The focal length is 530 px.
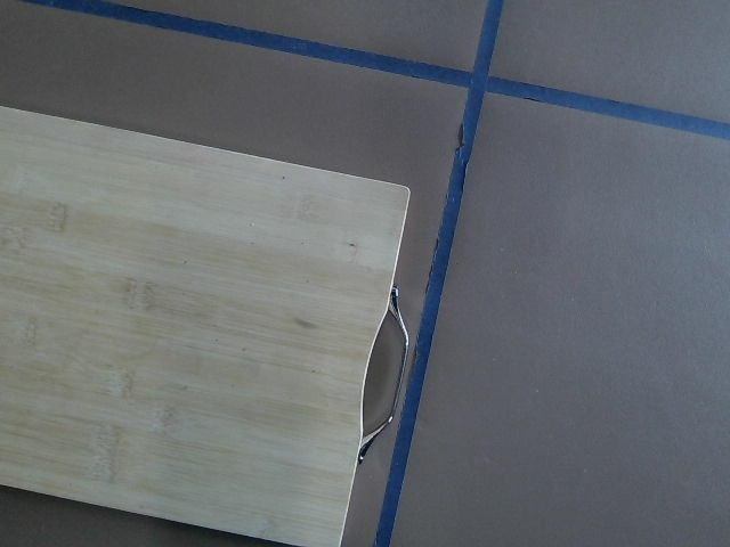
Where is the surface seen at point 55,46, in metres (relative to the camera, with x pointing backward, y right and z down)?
(-0.354, -0.210, -0.152)

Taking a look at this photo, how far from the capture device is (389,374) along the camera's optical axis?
35.3cm

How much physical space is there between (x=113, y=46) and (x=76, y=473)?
286 mm

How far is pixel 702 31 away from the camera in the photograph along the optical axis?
351mm

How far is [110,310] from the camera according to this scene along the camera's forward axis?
34.3cm

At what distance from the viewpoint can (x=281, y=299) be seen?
0.343 metres

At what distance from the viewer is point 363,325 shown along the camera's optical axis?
1.128ft

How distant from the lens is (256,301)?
34.3 centimetres

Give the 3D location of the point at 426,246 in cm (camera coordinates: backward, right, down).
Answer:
(-35.3, 4.0, -1.7)

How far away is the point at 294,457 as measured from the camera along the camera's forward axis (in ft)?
1.135

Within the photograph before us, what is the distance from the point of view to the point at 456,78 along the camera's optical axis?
35.2cm

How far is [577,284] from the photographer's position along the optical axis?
353 mm

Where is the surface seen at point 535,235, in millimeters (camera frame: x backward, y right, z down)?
(-353, 113, -24)

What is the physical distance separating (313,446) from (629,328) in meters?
0.225

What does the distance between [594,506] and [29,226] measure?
41.8cm

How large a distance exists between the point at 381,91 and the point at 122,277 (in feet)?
0.687

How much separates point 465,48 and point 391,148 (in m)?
0.083

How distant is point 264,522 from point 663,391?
280mm
